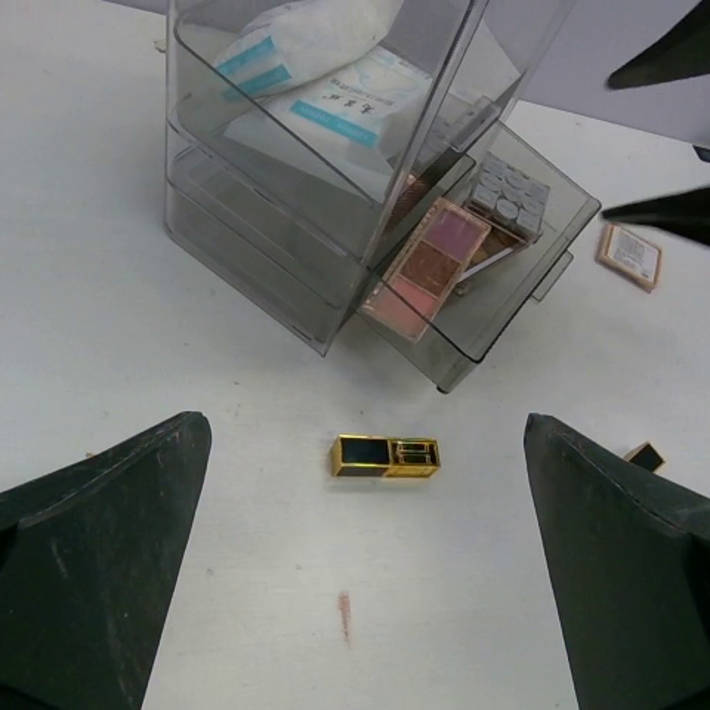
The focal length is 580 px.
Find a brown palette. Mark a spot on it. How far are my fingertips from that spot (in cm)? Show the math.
Where the fingertips would meet: pixel (364, 426), depth ≈ 14.9 cm
Brown palette: pixel (423, 274), depth ≈ 41.7 cm
Ahead = object depth − fingertip depth = 41.7 − 14.9 = 26.8 cm
Right of the fingertips ≈ 3.3 cm
Down from the fingertips ≈ -7.8 cm
Distance = √(ahead² + right² + down²) = √(26.8² + 3.3² + (-7.8)²) = 28.1 cm
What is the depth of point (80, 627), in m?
0.089
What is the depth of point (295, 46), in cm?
35.3
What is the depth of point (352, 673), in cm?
35.1
